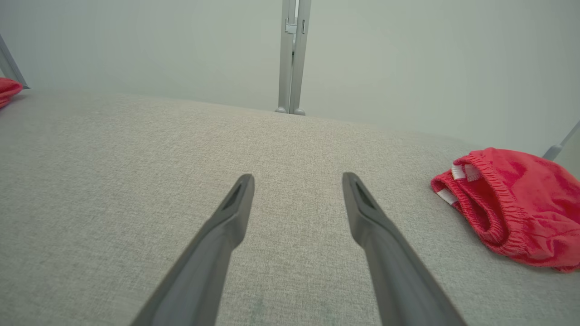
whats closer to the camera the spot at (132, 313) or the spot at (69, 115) The spot at (132, 313) is in front.
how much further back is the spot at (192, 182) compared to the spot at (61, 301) Something like 0.10 meters.
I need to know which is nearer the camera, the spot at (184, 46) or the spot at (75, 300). The nearer one is the spot at (75, 300).
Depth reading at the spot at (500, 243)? Depth: 0.20 meters.
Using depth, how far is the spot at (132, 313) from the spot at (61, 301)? ~0.05 meters
